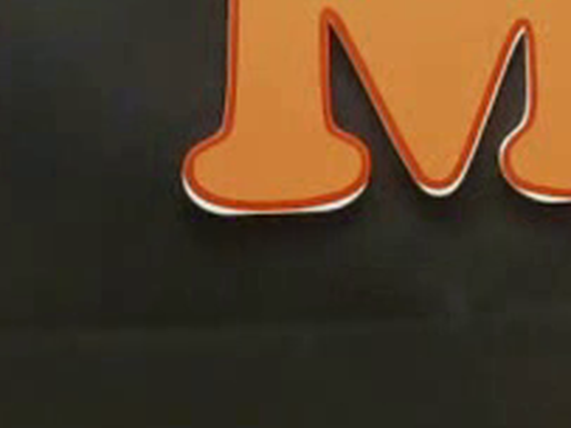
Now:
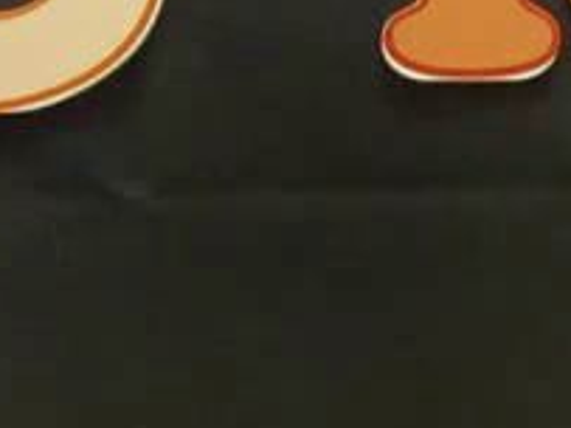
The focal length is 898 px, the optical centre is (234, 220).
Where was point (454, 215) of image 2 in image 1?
[259, 345]
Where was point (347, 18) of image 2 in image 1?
[149, 149]
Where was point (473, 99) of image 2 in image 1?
[279, 231]
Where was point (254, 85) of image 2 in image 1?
[50, 217]
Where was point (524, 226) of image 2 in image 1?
[333, 361]
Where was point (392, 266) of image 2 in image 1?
[196, 398]
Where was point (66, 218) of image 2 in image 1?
out of view
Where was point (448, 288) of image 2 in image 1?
[256, 419]
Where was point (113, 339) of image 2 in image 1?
out of view
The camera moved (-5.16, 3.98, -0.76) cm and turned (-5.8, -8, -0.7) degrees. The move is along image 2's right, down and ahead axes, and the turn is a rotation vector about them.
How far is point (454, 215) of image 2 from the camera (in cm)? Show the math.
Same point in image 1: (259, 345)
Lens distortion: too large to triangulate
Depth ≈ 60.2 cm
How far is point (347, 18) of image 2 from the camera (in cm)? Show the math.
Same point in image 1: (149, 149)
Lens distortion: too large to triangulate
Depth ≈ 58.7 cm
